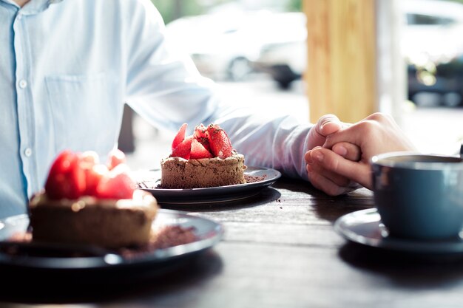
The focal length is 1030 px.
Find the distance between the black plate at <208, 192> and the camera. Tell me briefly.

Estimated at 995 mm.

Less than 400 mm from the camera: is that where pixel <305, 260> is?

No.

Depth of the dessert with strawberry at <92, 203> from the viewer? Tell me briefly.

I'd estimate 774 mm.

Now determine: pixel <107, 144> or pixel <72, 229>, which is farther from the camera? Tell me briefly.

Pixel <107, 144> sits farther back.

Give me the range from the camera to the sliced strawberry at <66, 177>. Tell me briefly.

Estimated at 787 mm.

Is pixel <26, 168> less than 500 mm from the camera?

No.

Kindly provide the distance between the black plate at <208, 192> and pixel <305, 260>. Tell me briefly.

It's about 224 mm.

